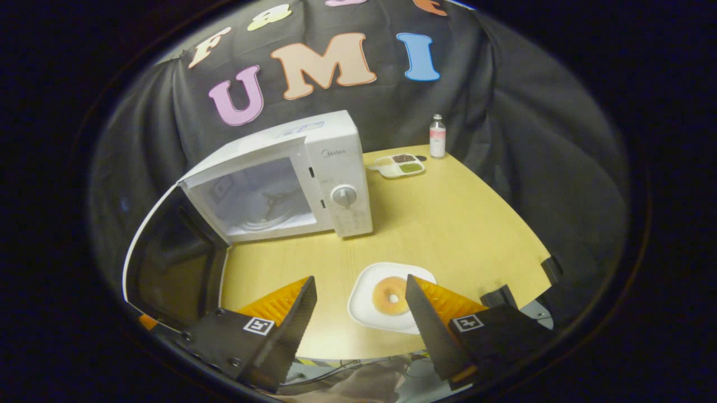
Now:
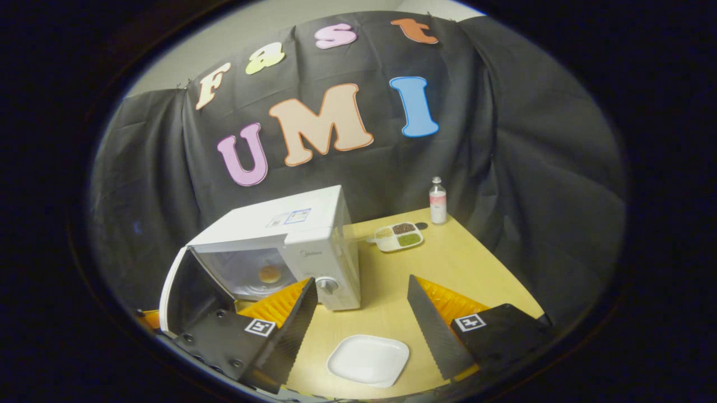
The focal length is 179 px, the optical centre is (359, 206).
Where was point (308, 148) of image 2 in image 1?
[309, 83]
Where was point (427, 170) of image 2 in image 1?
[426, 110]
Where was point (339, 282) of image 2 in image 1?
[358, 192]
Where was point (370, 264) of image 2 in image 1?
[375, 190]
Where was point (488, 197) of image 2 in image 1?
[481, 145]
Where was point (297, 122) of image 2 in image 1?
[300, 61]
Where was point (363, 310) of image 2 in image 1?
[375, 235]
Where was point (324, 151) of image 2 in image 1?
[325, 85]
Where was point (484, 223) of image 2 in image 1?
[477, 166]
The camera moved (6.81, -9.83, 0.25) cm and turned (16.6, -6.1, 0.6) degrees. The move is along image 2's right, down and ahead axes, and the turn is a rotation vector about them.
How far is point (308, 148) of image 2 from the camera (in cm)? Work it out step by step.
Match in image 1: (309, 83)
Lens distortion: too large to triangulate
Depth by eye ≈ 65.4 cm
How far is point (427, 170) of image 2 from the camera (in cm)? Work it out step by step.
Match in image 1: (426, 110)
Lens distortion: too large to triangulate
Depth by eye ≈ 68.5 cm
